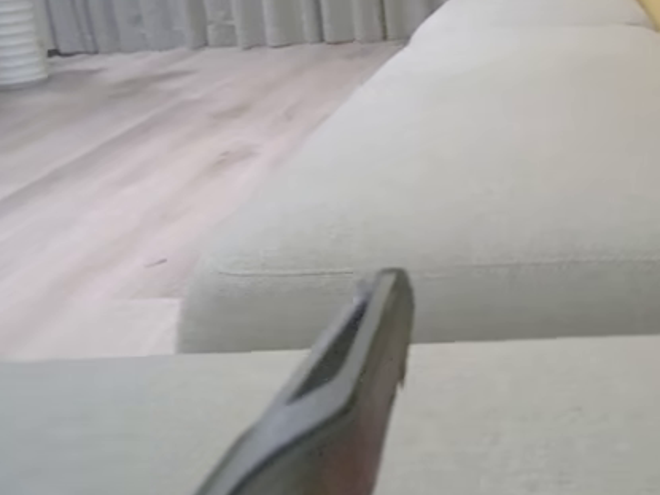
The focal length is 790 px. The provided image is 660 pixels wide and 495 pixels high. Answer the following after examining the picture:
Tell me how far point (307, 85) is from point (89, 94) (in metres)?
0.806

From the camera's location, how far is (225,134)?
8.056 feet

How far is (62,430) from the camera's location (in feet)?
1.397

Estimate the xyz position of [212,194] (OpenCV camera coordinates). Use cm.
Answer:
(-25.7, -12.2, 195.5)

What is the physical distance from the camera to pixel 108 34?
13.593 ft

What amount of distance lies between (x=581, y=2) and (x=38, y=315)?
1.299 meters

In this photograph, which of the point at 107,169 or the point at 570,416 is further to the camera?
the point at 107,169

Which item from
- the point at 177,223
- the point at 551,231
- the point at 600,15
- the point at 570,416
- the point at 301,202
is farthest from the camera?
the point at 177,223

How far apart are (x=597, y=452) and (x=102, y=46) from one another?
4.168 metres

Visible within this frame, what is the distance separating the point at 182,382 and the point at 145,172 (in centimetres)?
179.5

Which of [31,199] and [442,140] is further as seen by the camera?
[31,199]

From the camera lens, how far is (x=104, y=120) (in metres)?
2.830

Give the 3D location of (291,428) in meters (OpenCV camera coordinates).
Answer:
(-0.004, 0.019, 0.087)

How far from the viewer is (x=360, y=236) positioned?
2.229 ft

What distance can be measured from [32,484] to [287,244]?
339mm

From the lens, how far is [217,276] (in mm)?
697

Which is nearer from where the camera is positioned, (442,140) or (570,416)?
(570,416)

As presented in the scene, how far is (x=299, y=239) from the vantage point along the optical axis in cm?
69.6

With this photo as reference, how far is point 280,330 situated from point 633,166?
0.355 metres

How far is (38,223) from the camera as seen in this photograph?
194.0 centimetres

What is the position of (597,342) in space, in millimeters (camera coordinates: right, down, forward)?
(153, 57, 439)

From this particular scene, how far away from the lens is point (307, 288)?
26.02 inches

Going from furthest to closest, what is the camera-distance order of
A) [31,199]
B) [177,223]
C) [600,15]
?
[31,199] → [177,223] → [600,15]
